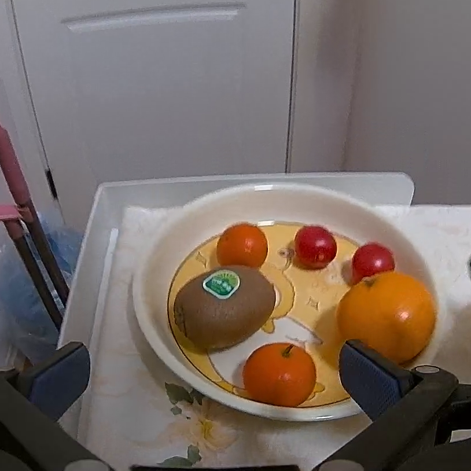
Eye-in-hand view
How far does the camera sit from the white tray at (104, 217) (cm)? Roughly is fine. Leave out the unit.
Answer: 33
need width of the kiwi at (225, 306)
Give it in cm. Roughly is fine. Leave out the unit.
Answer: 6
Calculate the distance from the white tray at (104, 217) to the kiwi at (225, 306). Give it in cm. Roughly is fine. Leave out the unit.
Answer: 14
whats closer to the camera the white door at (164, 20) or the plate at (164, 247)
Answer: plate
